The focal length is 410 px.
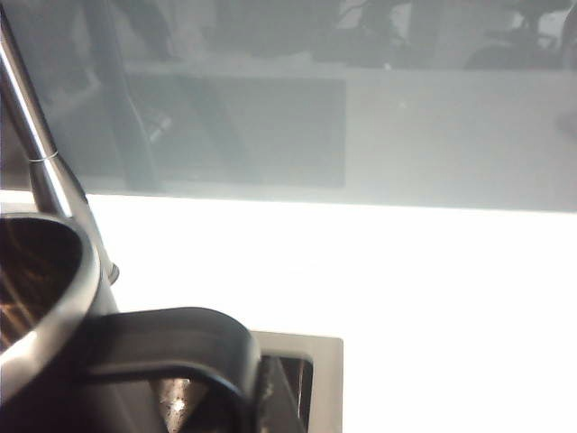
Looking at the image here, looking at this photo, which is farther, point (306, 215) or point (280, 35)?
point (306, 215)

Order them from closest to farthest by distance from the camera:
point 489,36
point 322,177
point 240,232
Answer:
point 489,36 < point 322,177 < point 240,232

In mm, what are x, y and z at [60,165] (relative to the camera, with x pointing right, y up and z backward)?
(-196, 42, -347)

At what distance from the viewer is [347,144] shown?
0.376 metres

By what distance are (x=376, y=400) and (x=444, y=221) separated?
22.5cm

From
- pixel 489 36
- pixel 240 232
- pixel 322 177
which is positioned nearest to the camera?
pixel 489 36

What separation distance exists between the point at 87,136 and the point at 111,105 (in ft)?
0.150

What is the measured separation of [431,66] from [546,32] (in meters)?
0.083

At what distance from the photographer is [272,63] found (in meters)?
0.339

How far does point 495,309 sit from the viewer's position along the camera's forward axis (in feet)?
1.249

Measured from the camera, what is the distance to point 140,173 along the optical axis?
41.9cm

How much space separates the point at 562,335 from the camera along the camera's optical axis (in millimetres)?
356

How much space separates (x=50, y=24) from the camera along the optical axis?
0.336 m

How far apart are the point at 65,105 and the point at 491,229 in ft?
1.463

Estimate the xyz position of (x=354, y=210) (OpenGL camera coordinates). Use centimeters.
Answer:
(7.1, 0.5, -47.9)

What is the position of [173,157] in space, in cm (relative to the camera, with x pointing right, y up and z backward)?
(-11.8, 5.7, -40.3)

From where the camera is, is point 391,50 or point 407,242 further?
point 407,242

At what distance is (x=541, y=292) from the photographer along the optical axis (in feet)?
1.308

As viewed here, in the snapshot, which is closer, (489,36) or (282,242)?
(489,36)

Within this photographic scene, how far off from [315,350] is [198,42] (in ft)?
0.886

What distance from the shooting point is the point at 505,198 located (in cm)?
39.0

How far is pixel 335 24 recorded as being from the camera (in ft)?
1.036

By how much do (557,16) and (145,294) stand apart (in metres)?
0.415
